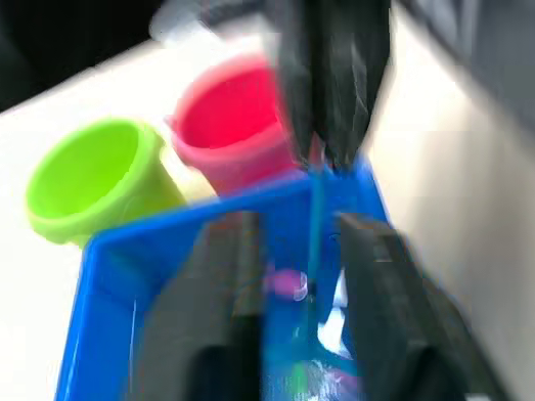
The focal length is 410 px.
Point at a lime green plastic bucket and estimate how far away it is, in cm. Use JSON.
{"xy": [78, 171], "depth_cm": 31.1}
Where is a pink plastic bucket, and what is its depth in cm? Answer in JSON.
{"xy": [239, 158], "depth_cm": 25.0}
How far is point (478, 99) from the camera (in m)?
0.34
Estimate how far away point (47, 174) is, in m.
0.29
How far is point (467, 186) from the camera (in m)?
0.29
